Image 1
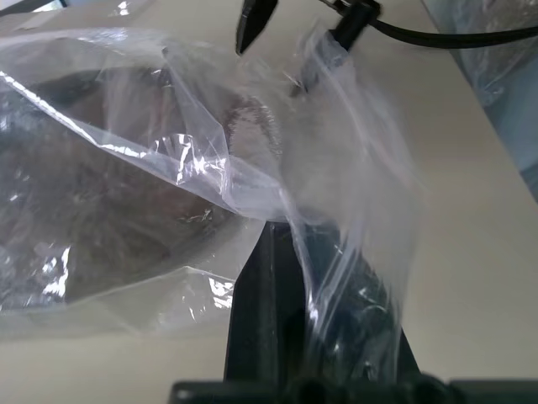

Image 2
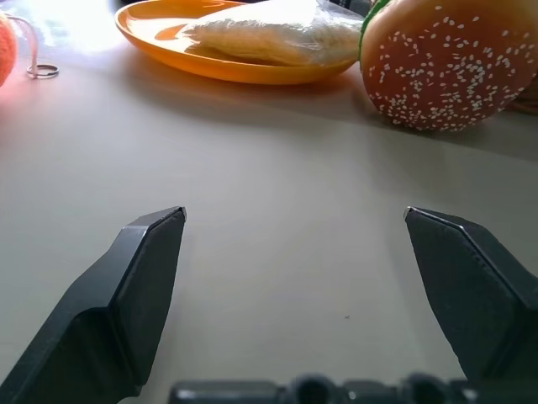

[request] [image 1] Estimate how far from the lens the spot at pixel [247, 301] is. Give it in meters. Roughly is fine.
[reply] 0.07
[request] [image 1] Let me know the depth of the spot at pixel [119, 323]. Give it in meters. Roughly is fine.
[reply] 0.15
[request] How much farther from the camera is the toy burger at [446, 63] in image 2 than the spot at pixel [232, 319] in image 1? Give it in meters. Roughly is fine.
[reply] 0.12
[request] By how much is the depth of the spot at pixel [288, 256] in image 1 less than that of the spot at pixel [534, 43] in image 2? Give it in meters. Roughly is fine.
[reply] 0.10
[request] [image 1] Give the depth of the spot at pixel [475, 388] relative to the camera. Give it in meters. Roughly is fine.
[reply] 0.04
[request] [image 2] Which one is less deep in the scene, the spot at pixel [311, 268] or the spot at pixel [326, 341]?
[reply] spot at pixel [326, 341]
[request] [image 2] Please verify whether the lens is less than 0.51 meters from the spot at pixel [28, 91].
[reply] yes
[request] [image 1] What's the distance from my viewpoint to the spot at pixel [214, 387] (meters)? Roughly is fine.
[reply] 0.05
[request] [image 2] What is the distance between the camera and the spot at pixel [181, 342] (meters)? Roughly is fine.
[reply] 0.10
